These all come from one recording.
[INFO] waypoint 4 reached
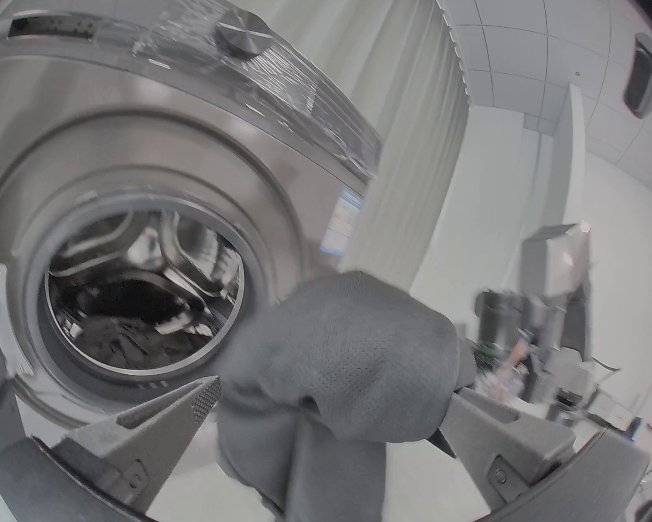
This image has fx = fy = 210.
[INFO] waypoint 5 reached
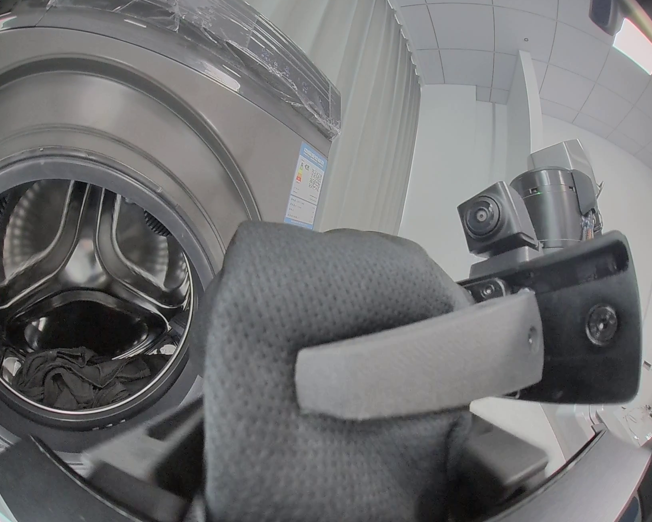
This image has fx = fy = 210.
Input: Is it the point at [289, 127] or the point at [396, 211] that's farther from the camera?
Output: the point at [396, 211]
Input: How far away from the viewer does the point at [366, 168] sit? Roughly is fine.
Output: 1.3 m
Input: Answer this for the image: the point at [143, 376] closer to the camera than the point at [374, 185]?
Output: yes
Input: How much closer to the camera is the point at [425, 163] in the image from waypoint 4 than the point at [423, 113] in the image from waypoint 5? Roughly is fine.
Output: 0.6 m
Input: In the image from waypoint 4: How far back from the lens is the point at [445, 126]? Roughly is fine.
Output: 1.5 m
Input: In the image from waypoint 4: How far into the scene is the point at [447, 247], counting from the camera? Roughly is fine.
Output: 2.1 m
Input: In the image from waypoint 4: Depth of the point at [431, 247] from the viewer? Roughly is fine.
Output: 2.3 m
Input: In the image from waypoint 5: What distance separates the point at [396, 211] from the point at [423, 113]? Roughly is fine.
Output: 1.3 m
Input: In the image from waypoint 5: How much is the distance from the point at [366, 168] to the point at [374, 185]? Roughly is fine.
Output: 0.2 m
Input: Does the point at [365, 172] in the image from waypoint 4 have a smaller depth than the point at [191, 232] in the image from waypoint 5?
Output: no
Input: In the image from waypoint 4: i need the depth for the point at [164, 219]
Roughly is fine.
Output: 0.4 m
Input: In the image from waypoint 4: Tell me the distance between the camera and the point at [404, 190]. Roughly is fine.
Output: 1.4 m
